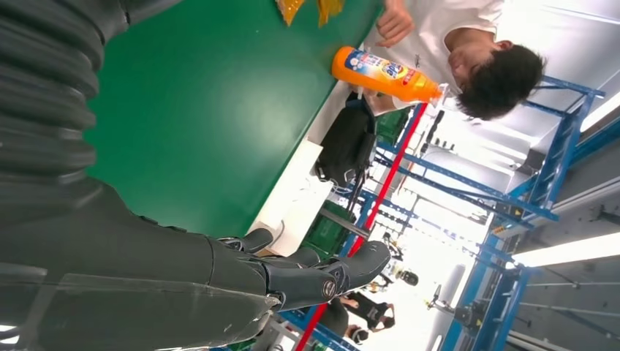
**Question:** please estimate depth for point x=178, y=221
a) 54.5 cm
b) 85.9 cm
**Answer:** a) 54.5 cm

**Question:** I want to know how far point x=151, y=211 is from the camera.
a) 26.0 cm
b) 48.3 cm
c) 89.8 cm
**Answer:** b) 48.3 cm

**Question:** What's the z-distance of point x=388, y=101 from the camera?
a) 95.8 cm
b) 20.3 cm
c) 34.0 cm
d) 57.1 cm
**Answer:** a) 95.8 cm

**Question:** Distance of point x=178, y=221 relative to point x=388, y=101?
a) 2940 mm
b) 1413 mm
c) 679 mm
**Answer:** c) 679 mm

